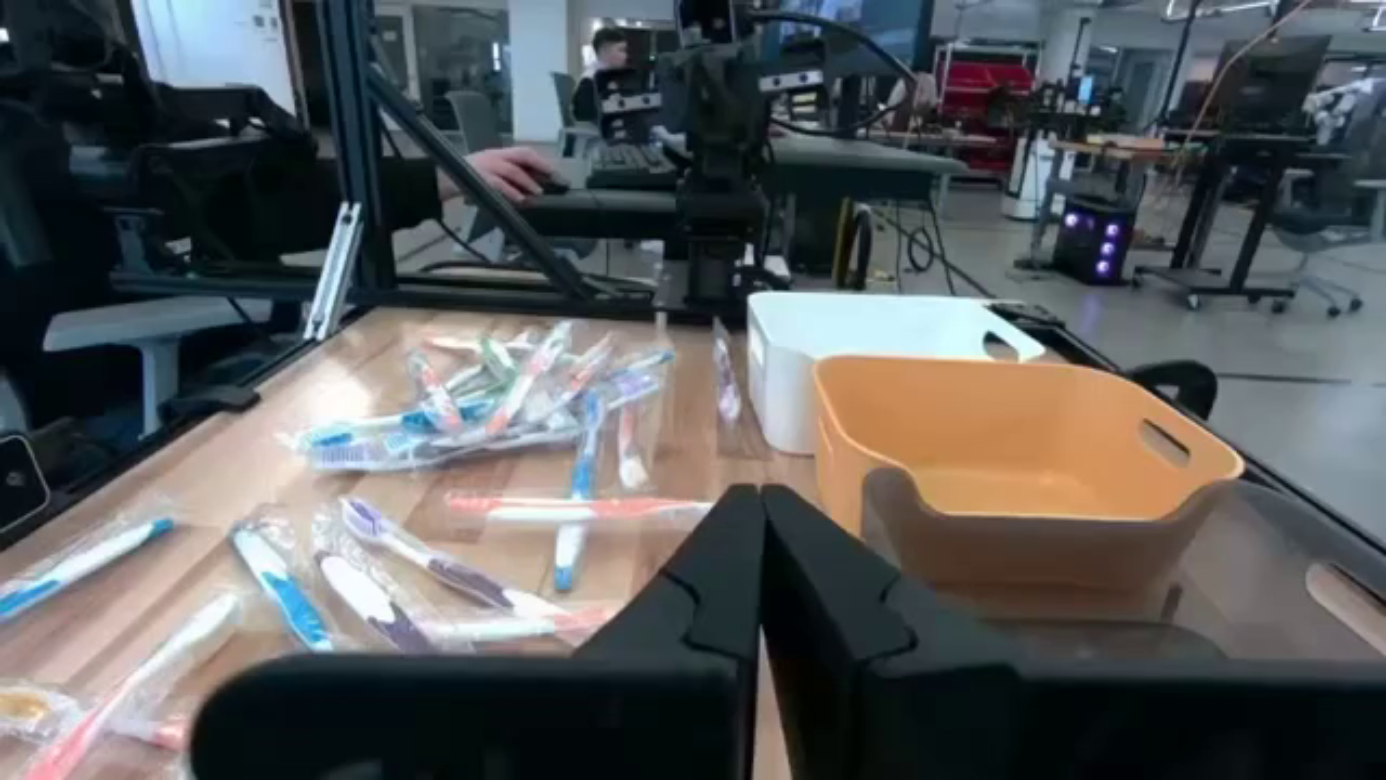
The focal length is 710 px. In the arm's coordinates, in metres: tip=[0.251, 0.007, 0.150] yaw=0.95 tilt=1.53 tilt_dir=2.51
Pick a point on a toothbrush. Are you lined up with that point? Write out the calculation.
Toothbrush: at (98, 555)
Where the gripper would land if lowered straight down: below the image
Gap right in the image ~ -0.294 m
Gap up in the image ~ 0.192 m
Image right, in the arm's axes = (cos(yaw), sin(yaw)) = (cos(0.95), sin(0.95)) = (0.582, 0.813)
Image up, in the arm's axes = (-sin(yaw), cos(yaw)) = (-0.813, 0.582)
Move = gap right * image right + gap up * image up = -0.294 * (0.582, 0.813) + 0.192 * (-0.813, 0.582) = (-0.327, -0.127) m
New position = tip + move = (0.251, 0.007) + (-0.327, -0.127) = (-0.076, -0.120) m
Distance to move = sqrt((-0.327)**2 + (-0.127)**2) = 0.351 m
Lined up (within 0.02 m)? 0.351 >= 0.02, so no
